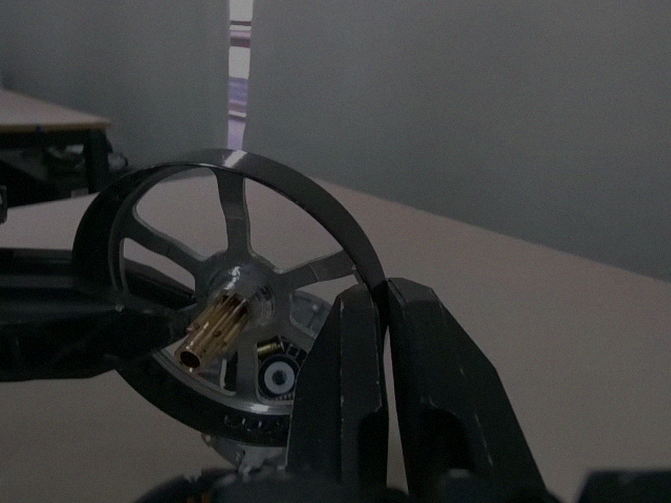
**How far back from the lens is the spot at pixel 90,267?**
Depth: 13.5 centimetres.

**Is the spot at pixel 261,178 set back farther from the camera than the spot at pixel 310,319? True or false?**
False

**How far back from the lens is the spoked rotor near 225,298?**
The depth is 11.7 centimetres.

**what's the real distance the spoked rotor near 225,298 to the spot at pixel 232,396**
Just about 4.3 centimetres.

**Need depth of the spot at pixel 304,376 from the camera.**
6.7 centimetres.

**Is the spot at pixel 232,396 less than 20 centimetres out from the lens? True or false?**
True

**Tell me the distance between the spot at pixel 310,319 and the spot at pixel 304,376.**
About 5.4 centimetres, straight-line.

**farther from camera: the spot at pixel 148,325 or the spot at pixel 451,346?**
The spot at pixel 148,325 is the more distant one.

